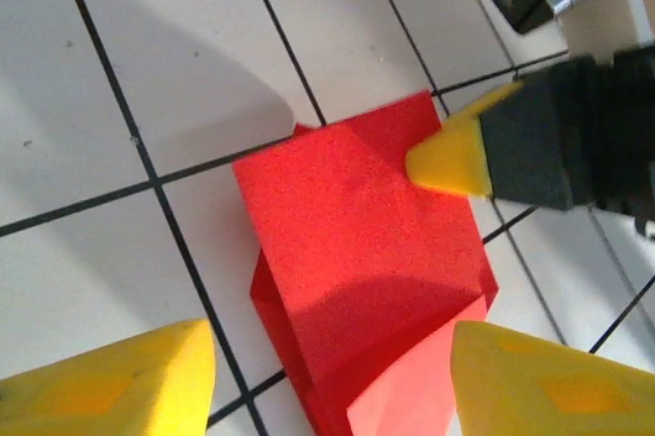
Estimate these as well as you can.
what sideways move puts the gripper in line with the red paper at (373,262)? Report lengths in cm.
Right: 1.9 cm.
Would the hand remain short of the red paper at (373,262) following a 6 cm forward move along its axis? Write 1 for yes and 0 for no.
1
